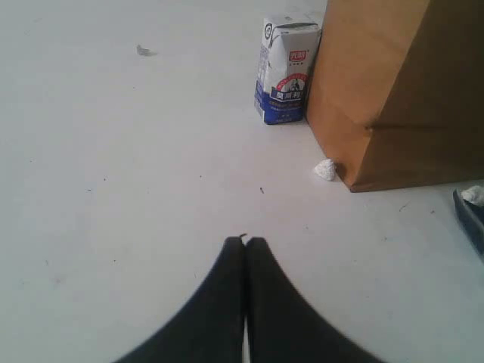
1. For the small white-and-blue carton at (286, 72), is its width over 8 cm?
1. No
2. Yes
1
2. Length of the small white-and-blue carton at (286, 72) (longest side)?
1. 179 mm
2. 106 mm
2
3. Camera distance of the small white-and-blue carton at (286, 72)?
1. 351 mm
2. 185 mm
1
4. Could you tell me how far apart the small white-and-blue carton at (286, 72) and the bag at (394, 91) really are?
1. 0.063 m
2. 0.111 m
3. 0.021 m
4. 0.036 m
2
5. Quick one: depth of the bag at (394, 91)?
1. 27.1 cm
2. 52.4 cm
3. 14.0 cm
1
